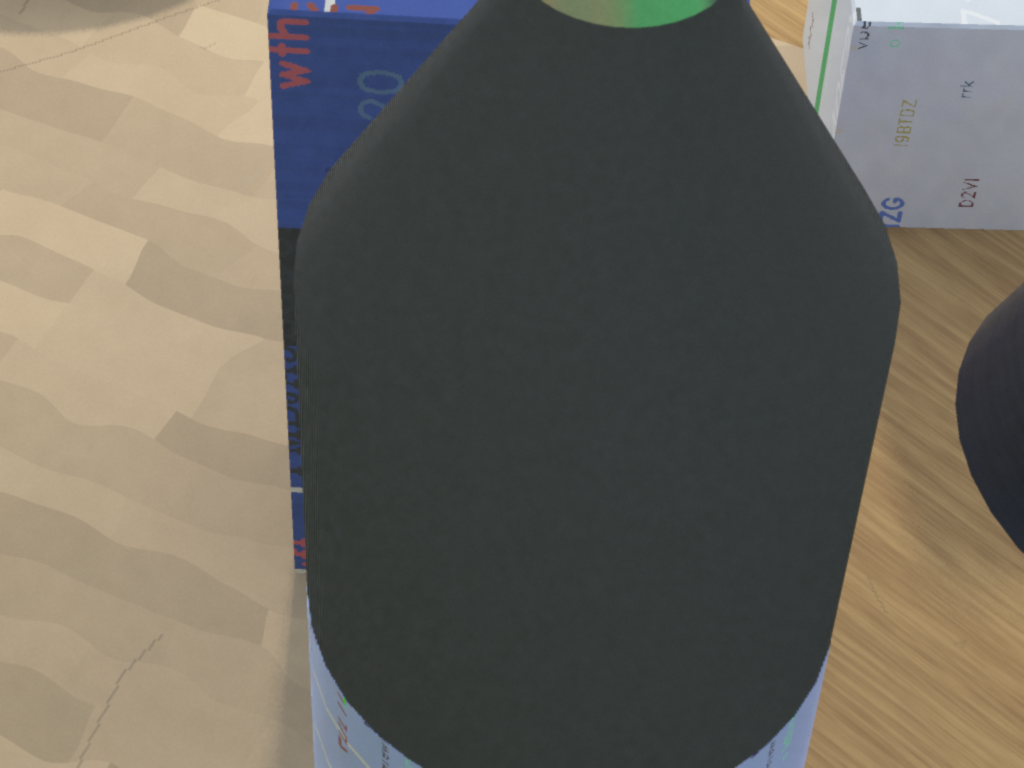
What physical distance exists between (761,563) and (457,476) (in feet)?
0.16

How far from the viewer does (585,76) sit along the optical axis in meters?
0.35

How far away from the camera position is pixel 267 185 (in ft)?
2.39

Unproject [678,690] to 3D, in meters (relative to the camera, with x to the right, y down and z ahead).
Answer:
(0.025, 0.046, 0.412)

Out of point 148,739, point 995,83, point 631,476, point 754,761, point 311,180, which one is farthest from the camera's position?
point 995,83

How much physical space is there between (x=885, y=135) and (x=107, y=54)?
0.704 feet

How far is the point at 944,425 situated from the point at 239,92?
0.694ft

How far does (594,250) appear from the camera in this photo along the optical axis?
359mm

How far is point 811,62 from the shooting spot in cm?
74.9

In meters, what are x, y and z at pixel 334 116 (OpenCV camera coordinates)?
(-0.034, -0.051, 0.531)

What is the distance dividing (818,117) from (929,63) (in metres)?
0.30

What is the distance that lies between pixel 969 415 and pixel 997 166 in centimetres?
24.6

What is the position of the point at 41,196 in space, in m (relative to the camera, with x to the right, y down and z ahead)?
(-0.123, -0.049, 0.723)

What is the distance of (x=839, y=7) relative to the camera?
0.70 metres

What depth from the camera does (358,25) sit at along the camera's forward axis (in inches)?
20.16

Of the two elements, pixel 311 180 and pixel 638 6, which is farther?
pixel 311 180

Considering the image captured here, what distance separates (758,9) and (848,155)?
88 mm

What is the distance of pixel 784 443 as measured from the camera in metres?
0.38

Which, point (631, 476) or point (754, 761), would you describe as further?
point (754, 761)

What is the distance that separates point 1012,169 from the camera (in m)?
0.71

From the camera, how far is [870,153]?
27.73 inches

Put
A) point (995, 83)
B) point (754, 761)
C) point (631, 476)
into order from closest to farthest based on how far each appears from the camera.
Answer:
1. point (631, 476)
2. point (754, 761)
3. point (995, 83)

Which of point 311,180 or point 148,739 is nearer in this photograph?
point 311,180
